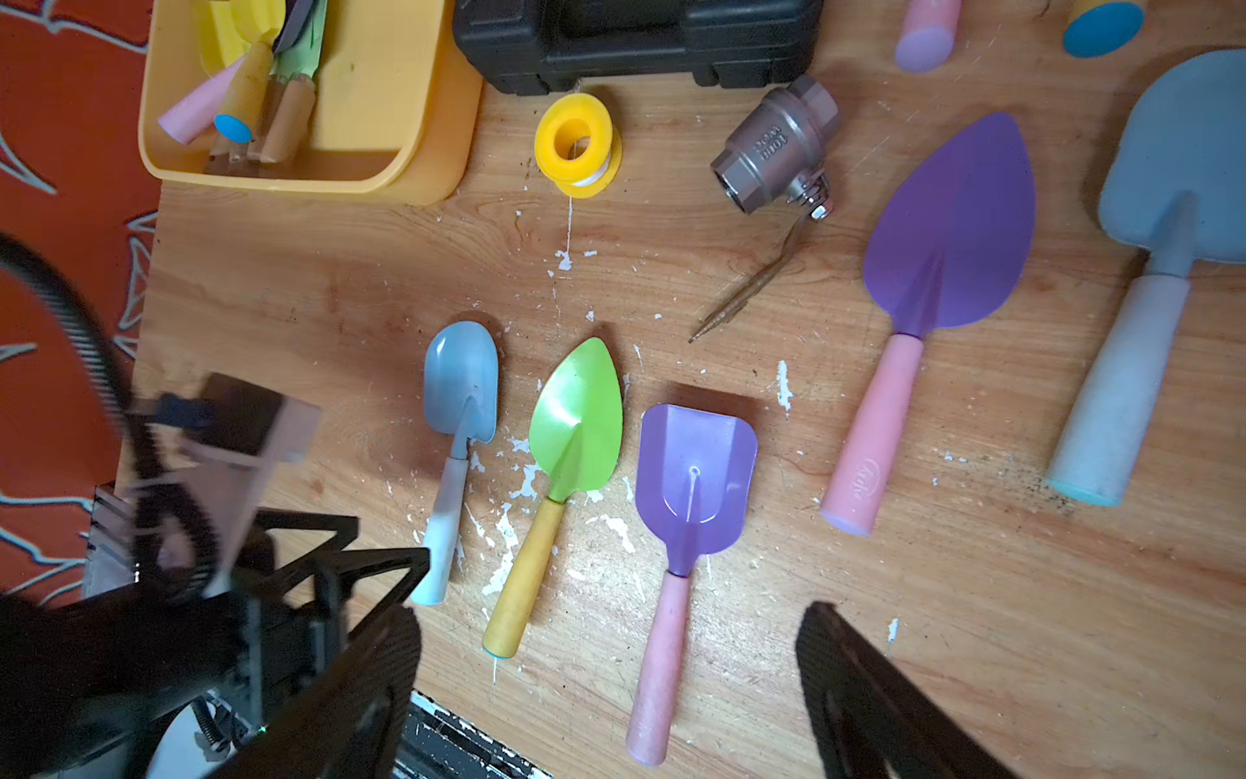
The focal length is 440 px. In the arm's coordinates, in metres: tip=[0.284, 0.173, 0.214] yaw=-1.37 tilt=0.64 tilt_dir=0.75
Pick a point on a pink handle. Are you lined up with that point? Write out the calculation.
Pink handle: at (863, 469)
Spot straight below the gripper: (723, 489)
Offset right in the image ≈ 0.073 m
Offset up in the image ≈ 0.018 m
Image right, in the arm's axes = (cos(yaw), sin(yaw)) = (cos(-1.37), sin(-1.37)) = (0.199, -0.980)
Image up, in the arm's axes = (-sin(yaw), cos(yaw)) = (0.980, 0.199)
Move = offset right × image right + offset up × image up = 0.073 × (0.199, -0.980) + 0.018 × (0.980, 0.199) = (0.032, -0.068) m
Goal = tip + move = (0.284, 0.173) + (0.032, -0.068) = (0.316, 0.105) m
Length of the move = √(0.032² + (-0.068)²) = 0.075 m
Lined up (within 0.02 m)? 0.075 ≥ 0.02, so no
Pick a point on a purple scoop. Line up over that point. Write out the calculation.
Purple scoop: at (698, 447)
Spot straight below the gripper: (723, 489)
Offset right in the image ≈ -0.015 m
Offset up in the image ≈ 0.023 m
Image right, in the arm's axes = (cos(yaw), sin(yaw)) = (cos(-1.37), sin(-1.37)) = (0.199, -0.980)
Image up, in the arm's axes = (-sin(yaw), cos(yaw)) = (0.980, 0.199)
Move = offset right × image right + offset up × image up = -0.015 × (0.199, -0.980) + 0.023 × (0.980, 0.199) = (0.020, 0.019) m
Goal = tip + move = (0.284, 0.173) + (0.020, 0.019) = (0.304, 0.192) m
Length of the move = √(0.020² + 0.019²) = 0.028 m
Lined up before the move (within 0.02 m)? 0.028 ≥ 0.02, so no
